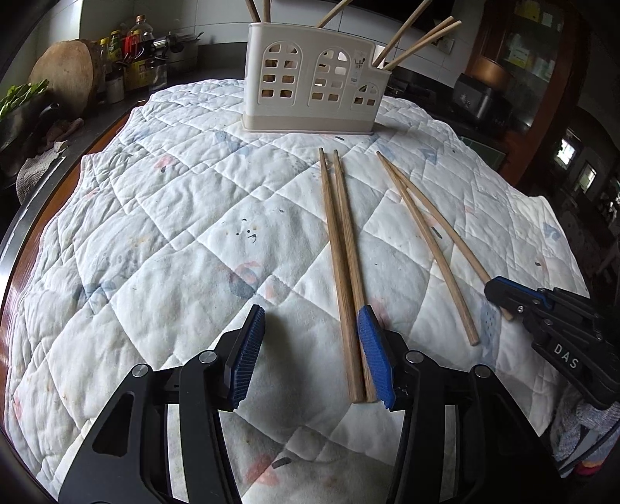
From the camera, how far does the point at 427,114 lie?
0.542 meters

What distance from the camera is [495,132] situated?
81.6 centimetres

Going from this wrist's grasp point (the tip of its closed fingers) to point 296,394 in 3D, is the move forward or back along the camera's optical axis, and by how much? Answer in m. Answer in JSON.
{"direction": "back", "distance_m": 0.028}

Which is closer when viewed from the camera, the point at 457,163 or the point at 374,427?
the point at 374,427

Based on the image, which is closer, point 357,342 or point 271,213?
point 357,342

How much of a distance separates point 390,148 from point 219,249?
0.271 meters

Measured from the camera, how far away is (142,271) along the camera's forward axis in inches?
5.05

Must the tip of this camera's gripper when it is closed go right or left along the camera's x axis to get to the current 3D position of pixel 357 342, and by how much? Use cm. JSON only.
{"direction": "right", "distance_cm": 2.5}

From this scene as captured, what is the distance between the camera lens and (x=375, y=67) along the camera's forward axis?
236 mm

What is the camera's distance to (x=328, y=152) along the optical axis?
25.9 cm

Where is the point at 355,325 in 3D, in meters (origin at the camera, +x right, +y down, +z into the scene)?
(0.024, 0.043, 0.130)

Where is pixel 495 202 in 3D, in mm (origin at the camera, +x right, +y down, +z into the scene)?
(277, -73, 281)

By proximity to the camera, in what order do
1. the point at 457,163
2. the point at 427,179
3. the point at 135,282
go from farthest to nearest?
1. the point at 457,163
2. the point at 427,179
3. the point at 135,282

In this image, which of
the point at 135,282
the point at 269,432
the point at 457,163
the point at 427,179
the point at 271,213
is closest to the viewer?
the point at 269,432

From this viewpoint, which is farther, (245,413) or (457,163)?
(457,163)

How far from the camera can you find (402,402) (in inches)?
2.46

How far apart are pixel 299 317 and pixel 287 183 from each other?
123 mm

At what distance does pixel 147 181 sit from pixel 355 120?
27.3 cm

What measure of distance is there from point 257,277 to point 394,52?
135.1 centimetres

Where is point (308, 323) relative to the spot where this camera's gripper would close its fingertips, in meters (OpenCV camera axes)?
(-0.002, 0.006, -0.001)

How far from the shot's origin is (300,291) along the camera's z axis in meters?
0.142

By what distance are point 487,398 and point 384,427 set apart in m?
0.067

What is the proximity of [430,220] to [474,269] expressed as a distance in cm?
6.5

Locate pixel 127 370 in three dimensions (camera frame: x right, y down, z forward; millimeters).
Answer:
(-101, 65, 88)

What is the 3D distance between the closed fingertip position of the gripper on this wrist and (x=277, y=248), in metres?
0.051

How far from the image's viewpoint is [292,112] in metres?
0.261

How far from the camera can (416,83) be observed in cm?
100.2
